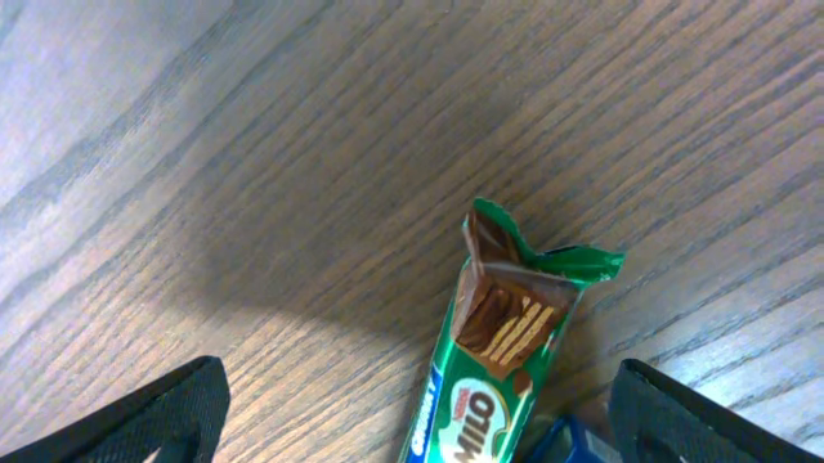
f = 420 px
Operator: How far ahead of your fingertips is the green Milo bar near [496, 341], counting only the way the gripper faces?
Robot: Looks like 0.007 metres.
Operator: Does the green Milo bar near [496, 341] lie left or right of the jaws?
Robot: The green Milo bar near [496, 341]? right.
